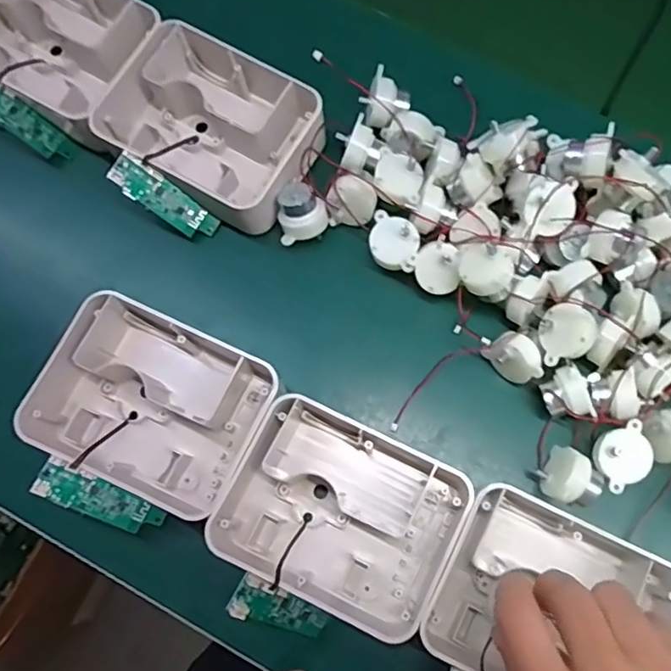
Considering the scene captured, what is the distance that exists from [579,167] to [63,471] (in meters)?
0.354

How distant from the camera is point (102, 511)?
13.20 inches

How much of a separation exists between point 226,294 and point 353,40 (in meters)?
0.237

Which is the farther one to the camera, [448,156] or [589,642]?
[448,156]

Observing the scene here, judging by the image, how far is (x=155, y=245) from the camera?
41.7cm

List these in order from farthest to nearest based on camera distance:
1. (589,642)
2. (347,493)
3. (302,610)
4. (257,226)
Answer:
(257,226)
(347,493)
(302,610)
(589,642)

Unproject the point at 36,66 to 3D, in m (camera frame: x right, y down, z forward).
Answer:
(-0.206, -0.187, 0.441)

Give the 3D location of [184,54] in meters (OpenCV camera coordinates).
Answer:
(-0.100, -0.191, 0.421)

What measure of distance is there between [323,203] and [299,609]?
9.97 inches

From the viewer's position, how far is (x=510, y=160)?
357 mm

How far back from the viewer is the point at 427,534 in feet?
1.107

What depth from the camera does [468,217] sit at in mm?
366

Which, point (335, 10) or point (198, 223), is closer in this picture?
point (198, 223)

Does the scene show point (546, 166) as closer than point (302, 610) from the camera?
No

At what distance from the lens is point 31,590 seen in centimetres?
76.0

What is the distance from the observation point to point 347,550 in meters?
0.338

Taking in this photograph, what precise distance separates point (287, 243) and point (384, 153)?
89 mm

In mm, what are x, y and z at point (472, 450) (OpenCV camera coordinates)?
(89, 74, 355)

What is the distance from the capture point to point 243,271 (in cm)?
41.1

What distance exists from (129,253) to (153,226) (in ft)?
0.097

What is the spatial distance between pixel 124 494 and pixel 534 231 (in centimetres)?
29.1

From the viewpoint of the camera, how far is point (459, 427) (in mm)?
359

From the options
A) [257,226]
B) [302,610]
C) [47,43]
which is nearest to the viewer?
[302,610]
